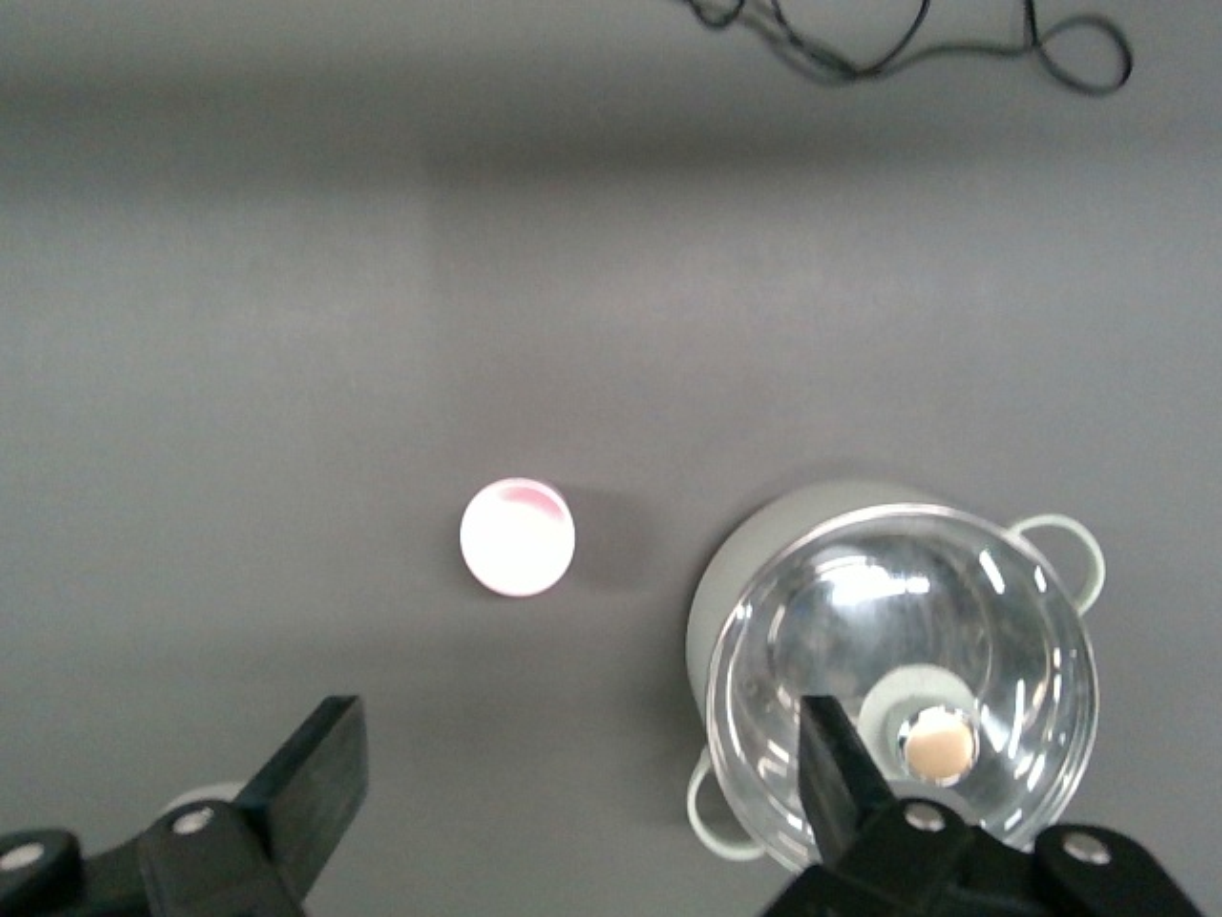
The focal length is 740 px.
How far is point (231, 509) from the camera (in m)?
0.574
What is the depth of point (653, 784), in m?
0.587
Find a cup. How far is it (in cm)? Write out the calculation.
Position in the image: (518, 537)
Edge pixels: (517, 478), (517, 597)
Size in the image = 597 − 478 = 119 px
Actual size ≈ 8.5 cm
Distance = focal length × actual size ÷ size in the image = 740 × 8.5 ÷ 119 = 52.9 cm
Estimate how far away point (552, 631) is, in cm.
57.9
